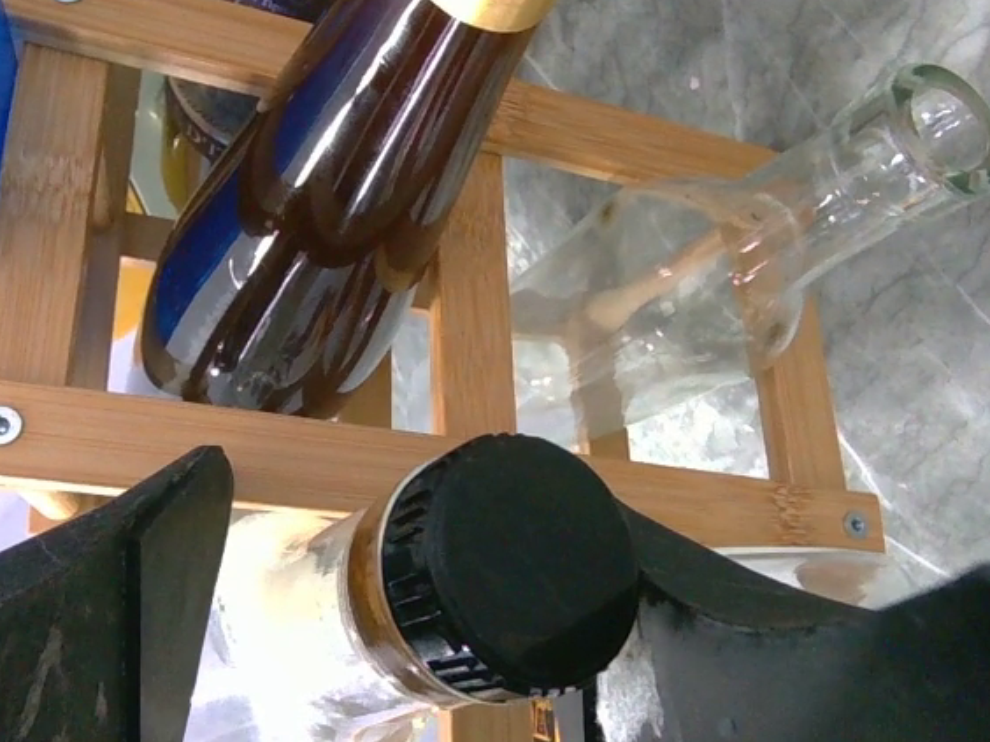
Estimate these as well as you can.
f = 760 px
Turning the picture 90 degrees anticlockwise into portrait, which half would hold the dark wine bottle located at column 295, row 256, the bottom or top?
Answer: bottom
If you removed whichever of the dark wine bottle located at column 295, row 256 or the black cap located at column 508, row 551 is further right in the image, which would remain?
Answer: the dark wine bottle
If y grows downward from the top of the photo, does the dark wine bottle located at column 295, row 256 have a smaller y than the black cap located at column 508, row 551?
Answer: yes
If a second camera were placed far out along the first camera's view direction, facing back at it, which object would it see as more distant, the black cap located at column 508, row 551 or the dark wine bottle located at column 295, row 256?
Answer: the black cap
If the camera faces along -z, as in OpenGL, which would have the smaller z coordinate, the black cap located at column 508, row 551 or the dark wine bottle located at column 295, row 256?
Answer: the dark wine bottle
